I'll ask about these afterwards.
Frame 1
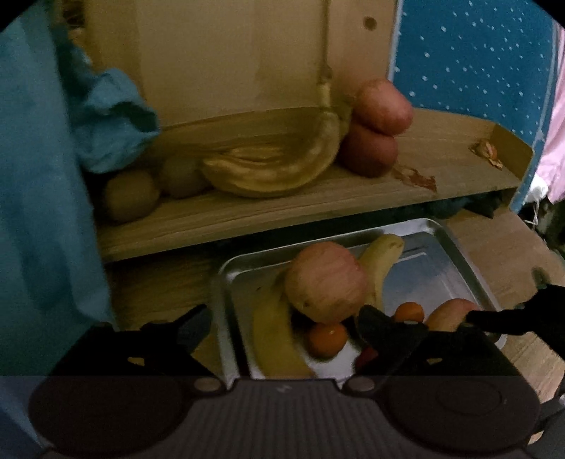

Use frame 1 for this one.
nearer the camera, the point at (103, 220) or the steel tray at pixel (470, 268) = The point at (103, 220).
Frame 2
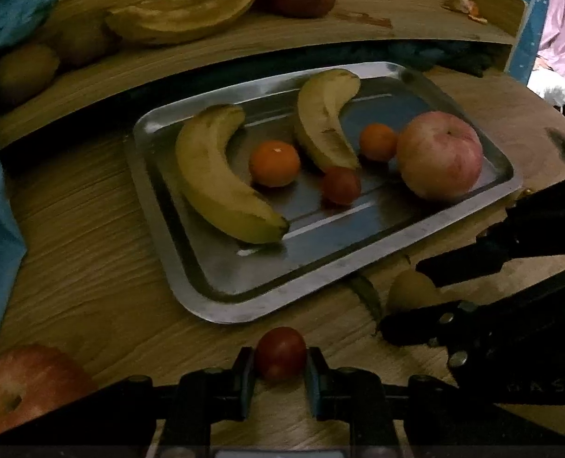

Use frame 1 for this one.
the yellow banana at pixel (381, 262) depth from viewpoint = 24.3 centimetres.
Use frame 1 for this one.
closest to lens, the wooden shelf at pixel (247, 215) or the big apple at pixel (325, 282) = The big apple.
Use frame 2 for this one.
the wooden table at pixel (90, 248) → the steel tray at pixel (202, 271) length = 8.3 centimetres.
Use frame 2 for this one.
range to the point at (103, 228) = 21.4 centimetres.
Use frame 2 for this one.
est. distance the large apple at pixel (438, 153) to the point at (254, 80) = 17.6 centimetres.
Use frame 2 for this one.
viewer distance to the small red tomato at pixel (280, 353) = 14.2 centimetres.
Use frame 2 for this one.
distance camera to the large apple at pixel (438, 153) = 19.6 centimetres.
